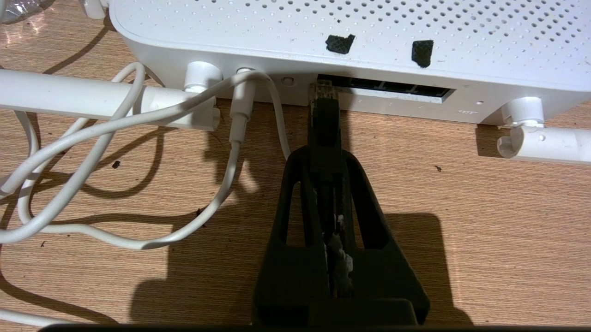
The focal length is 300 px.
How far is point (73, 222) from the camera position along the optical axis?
12.0 centimetres

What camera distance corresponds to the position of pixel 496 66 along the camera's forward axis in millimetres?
109

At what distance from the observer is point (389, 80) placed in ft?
0.371

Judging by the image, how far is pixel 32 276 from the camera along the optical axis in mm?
113

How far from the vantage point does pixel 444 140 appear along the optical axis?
139 millimetres

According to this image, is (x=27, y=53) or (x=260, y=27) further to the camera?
(x=27, y=53)

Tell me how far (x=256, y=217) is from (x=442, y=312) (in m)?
0.083

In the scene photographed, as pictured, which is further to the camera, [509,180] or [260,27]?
[509,180]

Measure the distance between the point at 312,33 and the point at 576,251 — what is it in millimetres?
147

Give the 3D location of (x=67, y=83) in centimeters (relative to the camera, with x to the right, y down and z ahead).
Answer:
(-8.2, -3.1, 10.7)

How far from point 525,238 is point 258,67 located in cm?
13.5

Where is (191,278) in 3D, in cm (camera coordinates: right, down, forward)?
(-4.0, 4.2, 11.5)

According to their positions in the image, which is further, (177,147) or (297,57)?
(177,147)

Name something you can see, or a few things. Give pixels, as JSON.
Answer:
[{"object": "black ethernet cable", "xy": [324, 120]}]

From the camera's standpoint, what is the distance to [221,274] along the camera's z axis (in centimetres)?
11.7

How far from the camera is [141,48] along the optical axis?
0.108m

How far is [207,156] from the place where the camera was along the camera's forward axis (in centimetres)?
13.1
